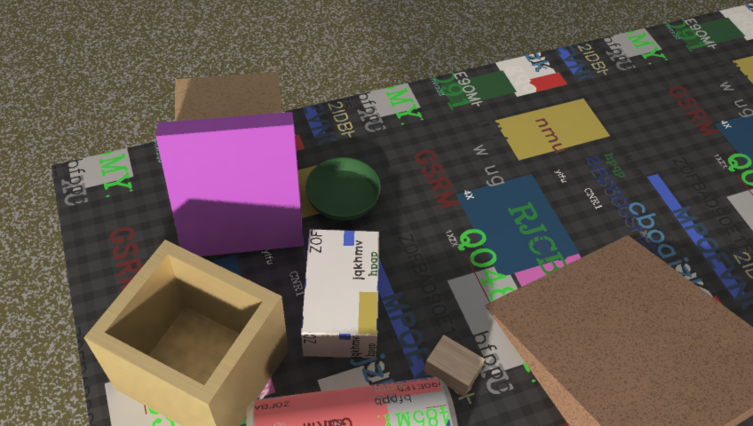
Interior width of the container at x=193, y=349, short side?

approximately 6.3 cm

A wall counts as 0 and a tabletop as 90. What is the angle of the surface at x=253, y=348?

approximately 0°

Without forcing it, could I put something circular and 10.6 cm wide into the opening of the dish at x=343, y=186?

no

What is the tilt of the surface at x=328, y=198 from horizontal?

approximately 0°

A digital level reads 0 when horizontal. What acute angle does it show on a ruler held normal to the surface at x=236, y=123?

approximately 74°

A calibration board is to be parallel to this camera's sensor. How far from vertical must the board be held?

approximately 54°

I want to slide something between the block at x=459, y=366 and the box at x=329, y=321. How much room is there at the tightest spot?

approximately 3.5 cm

